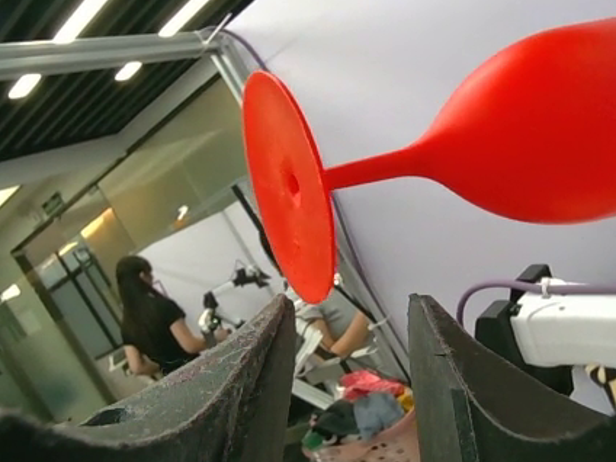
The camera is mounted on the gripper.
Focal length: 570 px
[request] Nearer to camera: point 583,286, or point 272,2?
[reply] point 583,286
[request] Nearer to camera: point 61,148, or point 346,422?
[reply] point 346,422
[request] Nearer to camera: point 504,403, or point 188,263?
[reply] point 504,403
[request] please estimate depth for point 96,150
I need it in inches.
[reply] approx. 188.5 in
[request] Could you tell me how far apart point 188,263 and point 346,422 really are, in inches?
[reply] approx. 125.7 in
